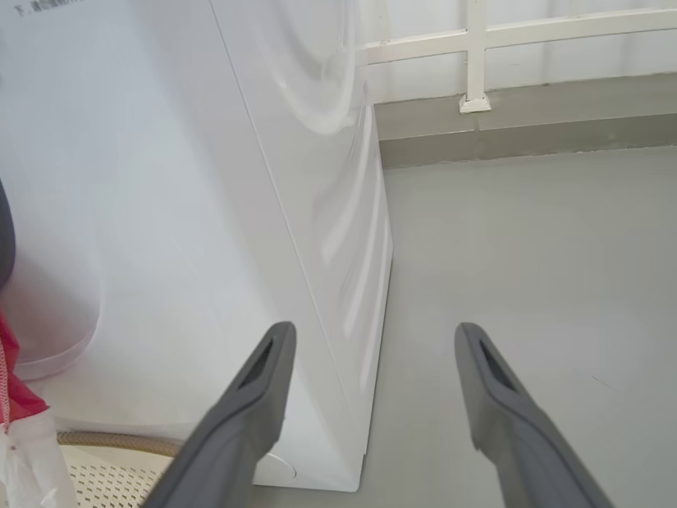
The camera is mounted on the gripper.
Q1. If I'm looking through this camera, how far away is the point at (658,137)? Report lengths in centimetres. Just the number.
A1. 80.1

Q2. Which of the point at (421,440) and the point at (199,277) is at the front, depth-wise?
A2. point at (199,277)

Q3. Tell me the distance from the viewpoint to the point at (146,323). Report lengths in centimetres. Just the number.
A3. 25.9

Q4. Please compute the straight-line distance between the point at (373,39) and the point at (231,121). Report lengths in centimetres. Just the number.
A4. 86.8

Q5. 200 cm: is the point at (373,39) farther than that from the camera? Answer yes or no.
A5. no

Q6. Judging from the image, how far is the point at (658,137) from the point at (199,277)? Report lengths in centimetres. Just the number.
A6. 98.4

